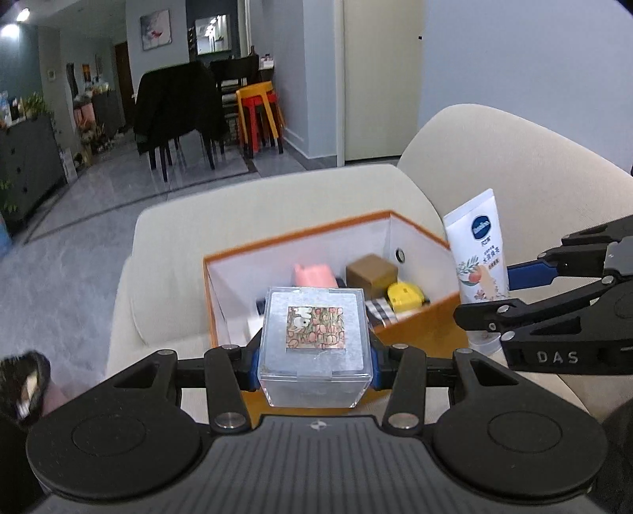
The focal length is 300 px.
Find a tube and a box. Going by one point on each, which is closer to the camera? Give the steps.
Tube: at (473, 231), depth ~ 14.1 cm
Box: at (321, 377), depth ~ 9.8 cm
Comparison: 9.8 < 14.1
Answer: box
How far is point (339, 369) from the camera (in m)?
0.100
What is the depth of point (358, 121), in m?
1.741
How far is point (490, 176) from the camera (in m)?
0.437
